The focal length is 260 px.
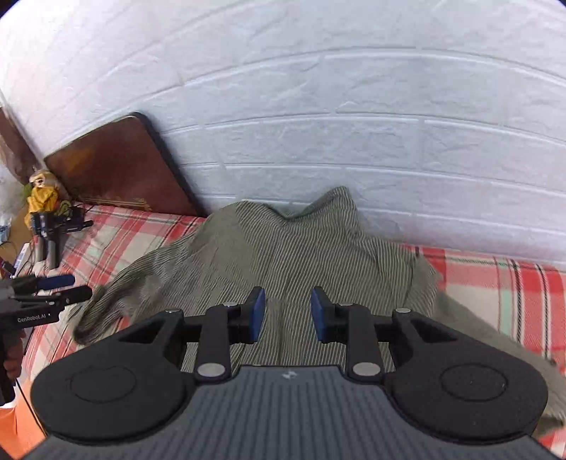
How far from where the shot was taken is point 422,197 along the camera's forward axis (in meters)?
0.291

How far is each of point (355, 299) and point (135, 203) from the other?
0.546 meters

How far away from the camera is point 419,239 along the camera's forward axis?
34.6 centimetres

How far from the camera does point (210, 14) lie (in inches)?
8.00

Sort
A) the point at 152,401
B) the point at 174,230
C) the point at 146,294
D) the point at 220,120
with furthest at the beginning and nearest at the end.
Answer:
the point at 174,230 > the point at 146,294 > the point at 220,120 > the point at 152,401

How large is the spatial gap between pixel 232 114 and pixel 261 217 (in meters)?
0.157

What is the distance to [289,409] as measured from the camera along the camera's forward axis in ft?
0.152

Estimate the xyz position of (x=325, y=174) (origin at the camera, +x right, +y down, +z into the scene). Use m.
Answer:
(0.050, -0.077, 0.328)

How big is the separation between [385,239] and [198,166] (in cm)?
31.6

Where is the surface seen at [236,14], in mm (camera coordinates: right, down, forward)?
(-50, -224, 197)

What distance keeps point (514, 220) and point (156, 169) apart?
0.557m

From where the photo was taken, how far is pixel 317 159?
31.4cm

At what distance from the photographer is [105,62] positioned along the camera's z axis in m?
0.290

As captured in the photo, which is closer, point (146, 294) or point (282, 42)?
point (282, 42)

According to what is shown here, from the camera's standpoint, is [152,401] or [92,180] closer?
[152,401]

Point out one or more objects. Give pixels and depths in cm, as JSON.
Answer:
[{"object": "white brick-pattern wall", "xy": [354, 123], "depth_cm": 25.4}, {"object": "brown headboard", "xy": [120, 170], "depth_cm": 48.0}, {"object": "green striped garment", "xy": [283, 255], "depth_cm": 35.4}, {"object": "red plaid bedsheet", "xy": [495, 293], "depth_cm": 23.8}]

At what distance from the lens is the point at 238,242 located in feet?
1.269

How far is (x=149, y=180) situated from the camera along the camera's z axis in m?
0.463
